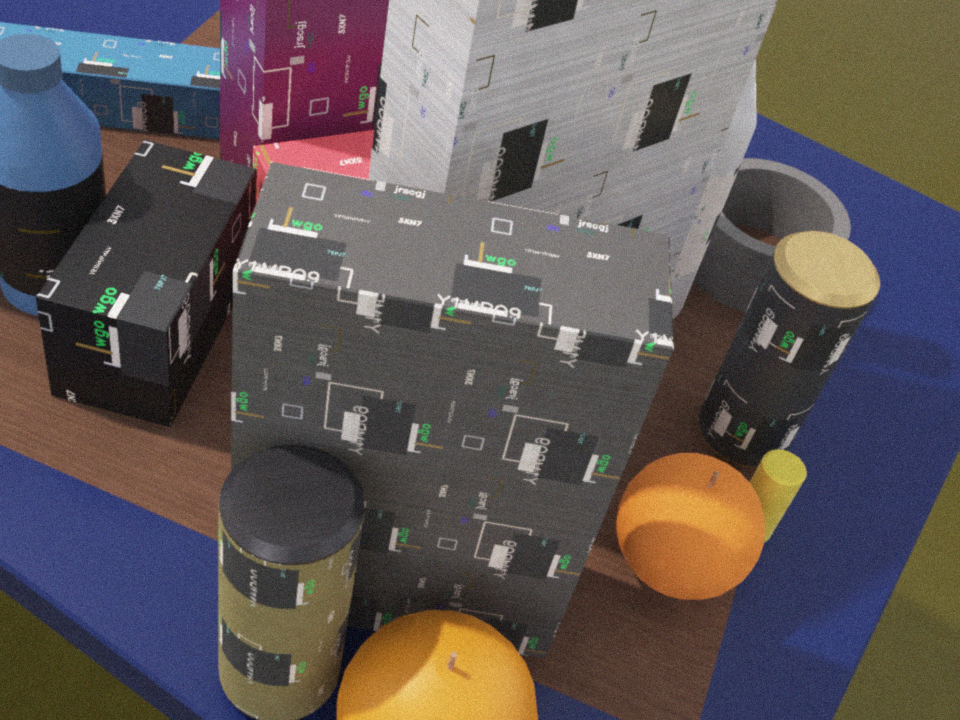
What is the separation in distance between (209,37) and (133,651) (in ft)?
1.592

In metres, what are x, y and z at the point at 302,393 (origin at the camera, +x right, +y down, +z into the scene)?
(-0.065, 0.012, 0.431)

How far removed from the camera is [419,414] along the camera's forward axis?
43.4 cm

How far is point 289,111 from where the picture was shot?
65.5 cm

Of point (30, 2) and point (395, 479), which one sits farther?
point (30, 2)

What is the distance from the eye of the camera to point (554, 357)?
405mm

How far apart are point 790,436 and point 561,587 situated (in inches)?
7.57

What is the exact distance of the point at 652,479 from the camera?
1.849 ft

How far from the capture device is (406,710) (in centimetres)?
45.0

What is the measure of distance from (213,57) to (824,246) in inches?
16.22

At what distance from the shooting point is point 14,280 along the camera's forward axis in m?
0.630

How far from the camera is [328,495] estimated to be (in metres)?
0.434

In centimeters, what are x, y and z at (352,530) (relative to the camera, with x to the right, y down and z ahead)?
(-4.6, 6.2, 42.8)

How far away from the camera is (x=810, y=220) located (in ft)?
2.523

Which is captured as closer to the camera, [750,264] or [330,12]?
[330,12]

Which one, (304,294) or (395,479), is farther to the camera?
(395,479)

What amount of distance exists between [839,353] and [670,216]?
10.9 centimetres
